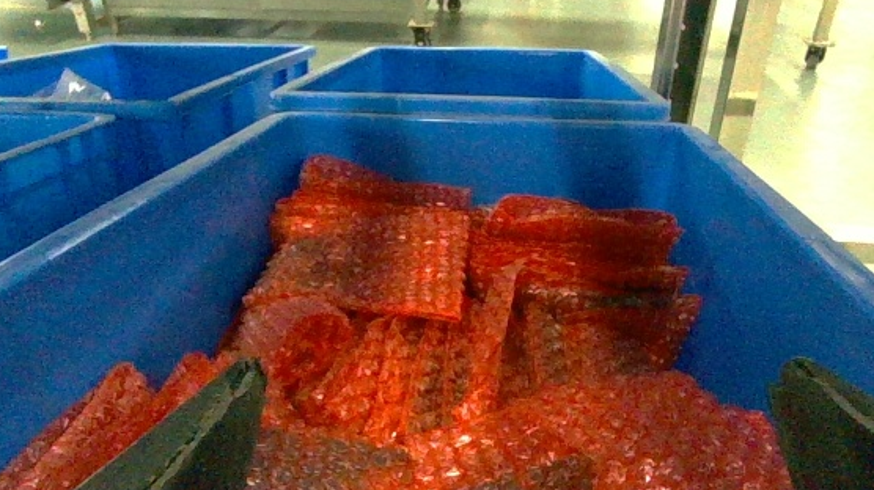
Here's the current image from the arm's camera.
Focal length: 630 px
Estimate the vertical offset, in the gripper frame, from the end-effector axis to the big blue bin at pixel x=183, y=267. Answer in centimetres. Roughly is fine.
Down by 13 cm
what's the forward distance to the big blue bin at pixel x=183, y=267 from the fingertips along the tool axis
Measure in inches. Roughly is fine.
Around 9 in
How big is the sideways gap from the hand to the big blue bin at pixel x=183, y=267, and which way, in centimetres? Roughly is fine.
Left by 17 cm
